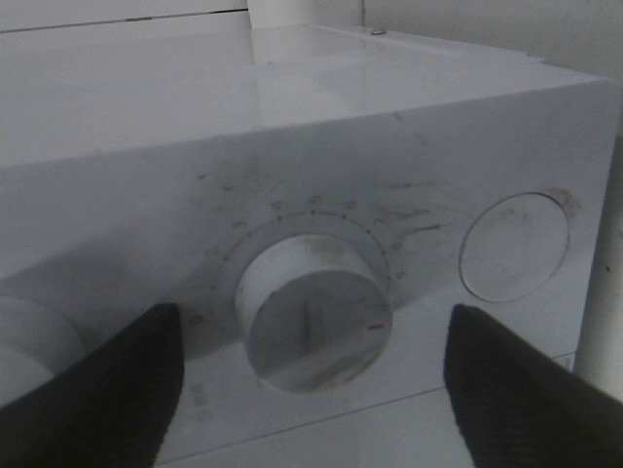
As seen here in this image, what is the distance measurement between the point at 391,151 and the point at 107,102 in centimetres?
8.8

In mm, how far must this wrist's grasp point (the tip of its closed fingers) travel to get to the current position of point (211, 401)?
36

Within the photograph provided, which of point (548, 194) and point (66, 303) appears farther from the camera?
point (548, 194)

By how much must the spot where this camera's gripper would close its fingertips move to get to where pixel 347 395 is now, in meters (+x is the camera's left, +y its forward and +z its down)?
(-0.010, 0.025, 0.022)

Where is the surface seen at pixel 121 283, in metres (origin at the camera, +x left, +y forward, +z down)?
(0.044, 0.114, 0.016)

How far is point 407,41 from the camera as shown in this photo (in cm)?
23.3

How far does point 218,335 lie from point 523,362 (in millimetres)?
72

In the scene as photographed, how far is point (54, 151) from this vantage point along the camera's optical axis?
10.6 cm

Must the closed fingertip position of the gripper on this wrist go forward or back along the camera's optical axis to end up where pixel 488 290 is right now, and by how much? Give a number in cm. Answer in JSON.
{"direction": "forward", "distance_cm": 2.2}

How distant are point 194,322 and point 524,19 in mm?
162

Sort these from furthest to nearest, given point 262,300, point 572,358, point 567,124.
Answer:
1. point 572,358
2. point 567,124
3. point 262,300

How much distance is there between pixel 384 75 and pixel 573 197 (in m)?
0.067

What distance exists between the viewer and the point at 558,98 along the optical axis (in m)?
0.126

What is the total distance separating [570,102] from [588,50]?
1.77 inches

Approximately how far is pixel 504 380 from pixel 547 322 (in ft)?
0.235

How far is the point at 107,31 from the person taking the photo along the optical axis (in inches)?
29.30

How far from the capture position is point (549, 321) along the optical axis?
153 millimetres

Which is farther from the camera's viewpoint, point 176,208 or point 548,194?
point 548,194

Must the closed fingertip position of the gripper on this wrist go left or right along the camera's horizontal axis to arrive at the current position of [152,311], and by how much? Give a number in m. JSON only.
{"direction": "left", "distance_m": 0.036}

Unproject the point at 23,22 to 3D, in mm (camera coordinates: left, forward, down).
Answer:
(411, 702, -274)

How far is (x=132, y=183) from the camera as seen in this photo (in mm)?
107

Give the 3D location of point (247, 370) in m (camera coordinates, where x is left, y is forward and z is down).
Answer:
(0.017, 0.132, 0.042)

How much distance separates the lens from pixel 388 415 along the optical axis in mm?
153

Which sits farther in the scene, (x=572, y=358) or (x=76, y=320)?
(x=572, y=358)

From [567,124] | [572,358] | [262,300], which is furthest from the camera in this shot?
[572,358]

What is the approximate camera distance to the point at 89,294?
0.113m

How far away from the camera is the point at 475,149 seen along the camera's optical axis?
0.125m
